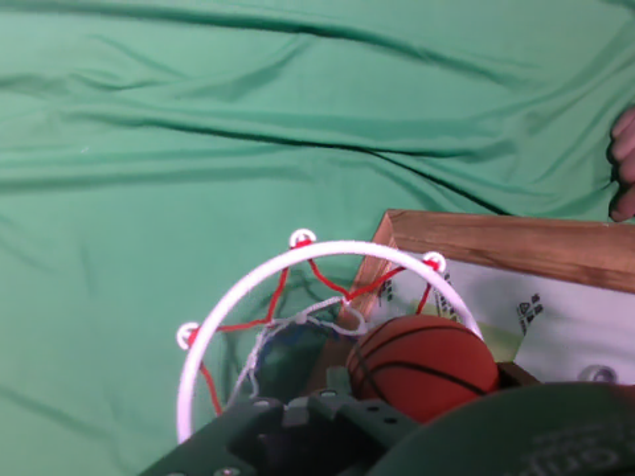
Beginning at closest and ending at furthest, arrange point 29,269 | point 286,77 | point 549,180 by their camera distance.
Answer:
point 29,269
point 286,77
point 549,180

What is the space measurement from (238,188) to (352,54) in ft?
0.453

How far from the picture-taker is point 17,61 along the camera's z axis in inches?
16.34

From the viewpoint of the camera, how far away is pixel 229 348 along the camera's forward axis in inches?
17.92

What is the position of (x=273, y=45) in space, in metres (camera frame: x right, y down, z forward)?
(-0.034, -0.147, 0.457)

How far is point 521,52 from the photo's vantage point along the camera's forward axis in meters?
0.501

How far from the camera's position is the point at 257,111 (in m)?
0.455

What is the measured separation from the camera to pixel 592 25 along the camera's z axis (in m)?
0.517

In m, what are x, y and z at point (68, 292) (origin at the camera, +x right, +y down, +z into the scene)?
(-0.177, 0.039, 0.427)

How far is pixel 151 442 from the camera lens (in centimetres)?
44.3

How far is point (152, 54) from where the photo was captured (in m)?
0.437

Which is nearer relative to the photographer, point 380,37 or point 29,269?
point 29,269

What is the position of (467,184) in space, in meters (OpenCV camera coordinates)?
(0.122, -0.044, 0.486)

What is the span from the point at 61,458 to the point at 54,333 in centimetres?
8.9

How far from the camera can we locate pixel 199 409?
1.477ft

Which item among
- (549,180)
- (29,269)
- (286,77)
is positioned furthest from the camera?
(549,180)

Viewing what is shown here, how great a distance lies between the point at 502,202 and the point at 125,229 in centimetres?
29.8

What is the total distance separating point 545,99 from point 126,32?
13.31 inches

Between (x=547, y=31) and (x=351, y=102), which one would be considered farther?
(x=547, y=31)

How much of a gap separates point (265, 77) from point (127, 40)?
0.332 ft

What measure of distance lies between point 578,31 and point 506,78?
0.083 metres

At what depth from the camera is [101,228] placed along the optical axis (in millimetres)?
431
